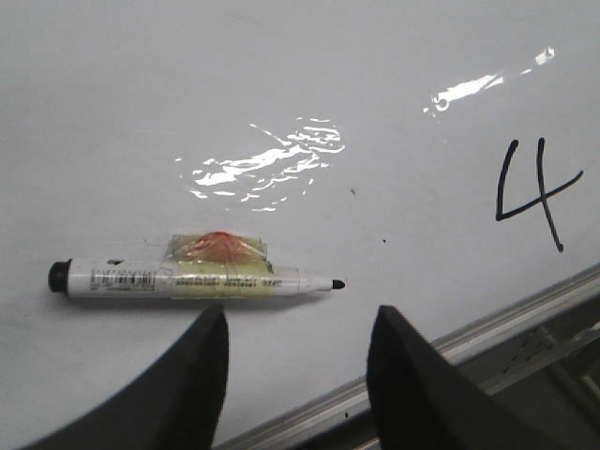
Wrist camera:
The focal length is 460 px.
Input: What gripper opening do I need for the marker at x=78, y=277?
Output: I'd estimate 15 millimetres.
